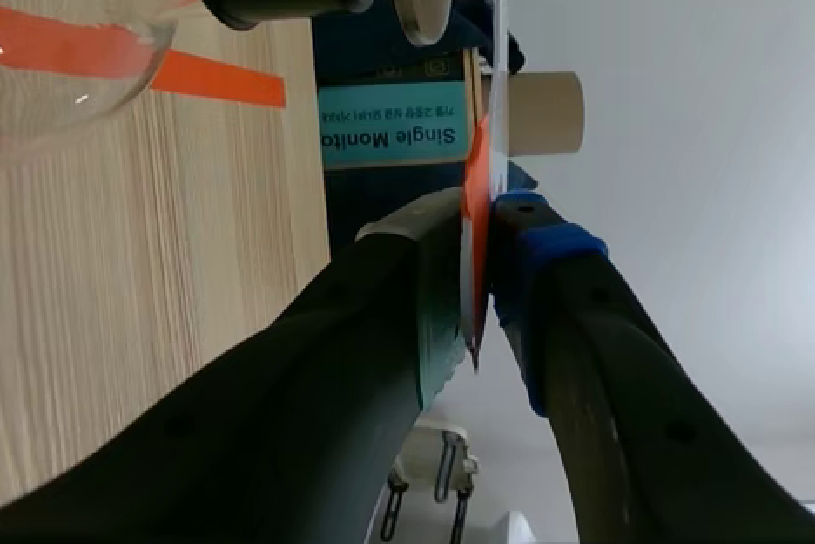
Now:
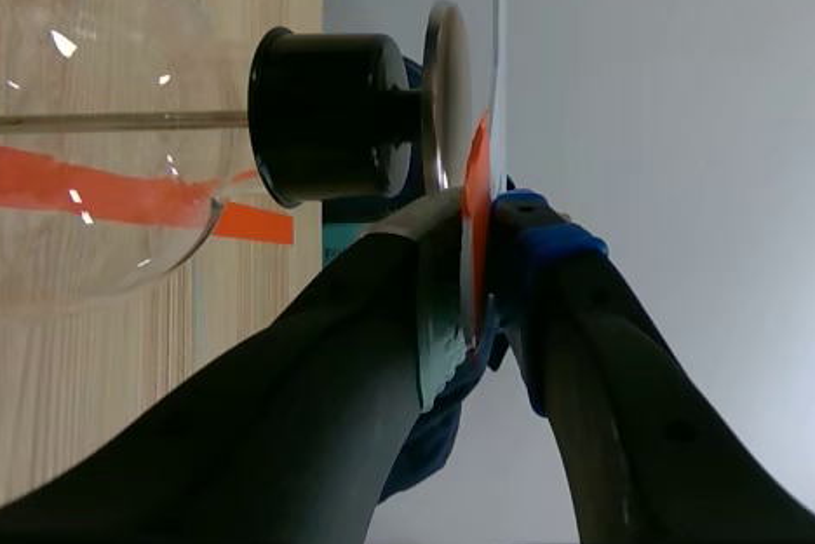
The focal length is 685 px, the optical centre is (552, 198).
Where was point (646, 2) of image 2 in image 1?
out of view
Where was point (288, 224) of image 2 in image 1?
[276, 82]
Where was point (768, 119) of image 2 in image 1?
out of view
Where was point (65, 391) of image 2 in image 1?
[43, 252]
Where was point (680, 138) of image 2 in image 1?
out of view
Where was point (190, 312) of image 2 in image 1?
[176, 173]
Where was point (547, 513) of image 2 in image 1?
hidden
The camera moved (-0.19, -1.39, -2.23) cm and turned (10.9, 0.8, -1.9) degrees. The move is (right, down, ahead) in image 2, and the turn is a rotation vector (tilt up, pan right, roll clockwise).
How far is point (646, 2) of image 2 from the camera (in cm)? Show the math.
Same point in image 1: out of view, so can't triangulate
Depth: about 103.9 cm
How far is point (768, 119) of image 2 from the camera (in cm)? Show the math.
Same point in image 1: out of view, so can't triangulate
Depth: about 114.9 cm
